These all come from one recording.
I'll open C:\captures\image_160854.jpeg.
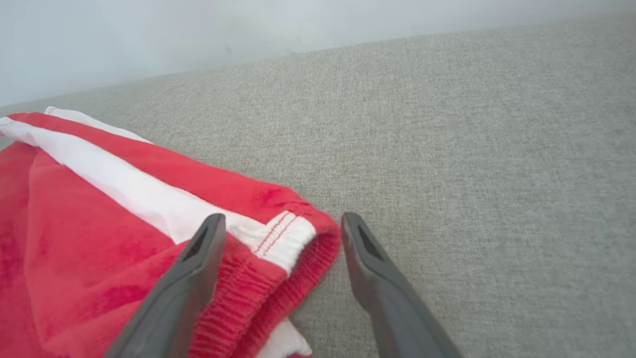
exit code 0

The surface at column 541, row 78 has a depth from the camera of 6.7 in.
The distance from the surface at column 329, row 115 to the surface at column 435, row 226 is 3.4 in.
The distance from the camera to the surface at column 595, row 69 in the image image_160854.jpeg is 6.7 in.
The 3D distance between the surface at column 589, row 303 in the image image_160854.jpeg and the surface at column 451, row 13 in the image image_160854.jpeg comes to 13.5 in.
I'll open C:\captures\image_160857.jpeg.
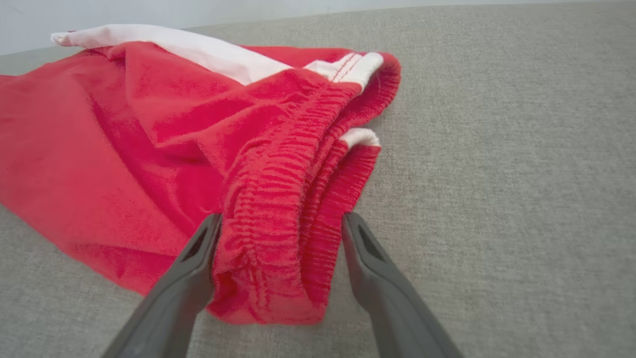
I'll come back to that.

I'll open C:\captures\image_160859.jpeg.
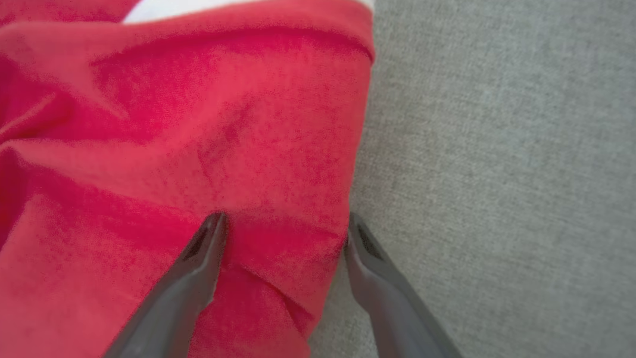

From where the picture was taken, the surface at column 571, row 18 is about 3.8 in away.
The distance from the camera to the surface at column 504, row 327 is 3.5 in.
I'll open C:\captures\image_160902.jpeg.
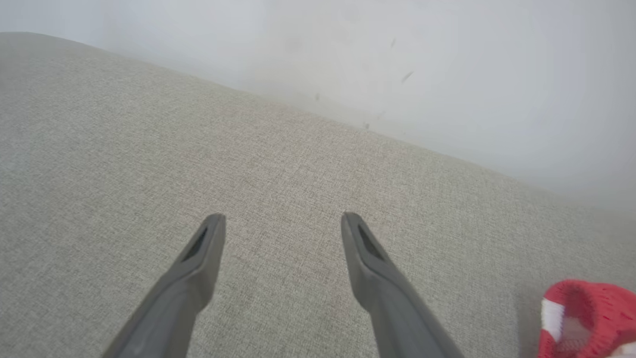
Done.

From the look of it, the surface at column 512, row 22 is 13.0 in from the camera.
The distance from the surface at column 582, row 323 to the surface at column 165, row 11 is 23.4 in.
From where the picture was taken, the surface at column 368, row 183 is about 9.4 in away.
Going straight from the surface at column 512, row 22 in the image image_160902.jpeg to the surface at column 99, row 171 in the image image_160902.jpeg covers 16.6 in.
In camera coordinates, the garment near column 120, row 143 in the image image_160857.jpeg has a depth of 5.3 in.
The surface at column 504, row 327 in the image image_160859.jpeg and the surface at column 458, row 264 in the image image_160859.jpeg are 0.9 in apart.
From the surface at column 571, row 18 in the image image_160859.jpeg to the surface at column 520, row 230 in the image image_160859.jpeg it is 2.7 in.
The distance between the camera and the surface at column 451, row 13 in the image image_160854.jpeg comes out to 13.7 in.
